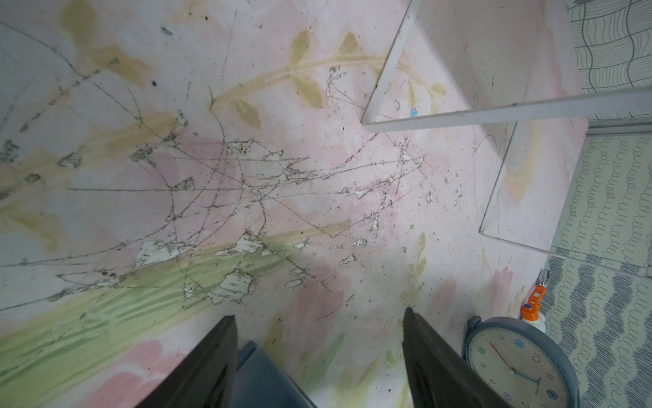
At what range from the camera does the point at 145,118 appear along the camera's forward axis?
0.12m

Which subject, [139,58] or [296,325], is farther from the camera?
[296,325]

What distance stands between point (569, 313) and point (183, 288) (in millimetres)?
871

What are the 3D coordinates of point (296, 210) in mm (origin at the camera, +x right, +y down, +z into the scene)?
(-19, 9, 178)

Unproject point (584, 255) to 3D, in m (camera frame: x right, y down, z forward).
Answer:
(0.688, 0.141, 0.597)

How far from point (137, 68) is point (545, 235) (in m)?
0.78

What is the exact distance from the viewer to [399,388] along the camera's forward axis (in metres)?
0.29

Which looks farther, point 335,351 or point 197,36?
point 335,351

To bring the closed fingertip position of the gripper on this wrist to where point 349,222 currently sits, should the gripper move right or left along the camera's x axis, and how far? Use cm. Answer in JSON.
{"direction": "right", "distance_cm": 2.6}

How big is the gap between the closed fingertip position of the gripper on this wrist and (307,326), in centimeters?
11.8

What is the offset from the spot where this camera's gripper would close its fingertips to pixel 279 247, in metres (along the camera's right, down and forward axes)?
(-0.032, -0.015, 0.079)

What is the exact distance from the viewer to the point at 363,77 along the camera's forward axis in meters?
0.19

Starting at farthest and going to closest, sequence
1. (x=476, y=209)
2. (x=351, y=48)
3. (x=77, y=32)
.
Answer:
1. (x=476, y=209)
2. (x=351, y=48)
3. (x=77, y=32)

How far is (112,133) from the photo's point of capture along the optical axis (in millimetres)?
116

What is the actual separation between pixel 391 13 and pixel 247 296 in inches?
9.83

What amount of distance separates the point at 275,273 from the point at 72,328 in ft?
0.36

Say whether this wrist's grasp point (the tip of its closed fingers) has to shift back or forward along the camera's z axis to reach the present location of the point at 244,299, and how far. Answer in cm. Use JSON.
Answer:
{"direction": "forward", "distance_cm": 7.0}

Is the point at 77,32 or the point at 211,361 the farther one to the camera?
the point at 77,32

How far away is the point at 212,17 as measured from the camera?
13.1cm

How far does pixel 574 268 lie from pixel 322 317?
77.9 centimetres

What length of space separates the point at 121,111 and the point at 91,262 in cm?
7.5

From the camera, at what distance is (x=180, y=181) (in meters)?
0.13

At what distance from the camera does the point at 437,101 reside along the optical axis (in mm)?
253

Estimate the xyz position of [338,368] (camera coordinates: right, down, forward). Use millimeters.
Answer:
(17, 159, 228)

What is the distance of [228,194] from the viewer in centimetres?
14.9

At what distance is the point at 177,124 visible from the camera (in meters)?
0.13

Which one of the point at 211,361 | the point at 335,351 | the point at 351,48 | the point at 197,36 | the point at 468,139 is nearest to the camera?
the point at 211,361
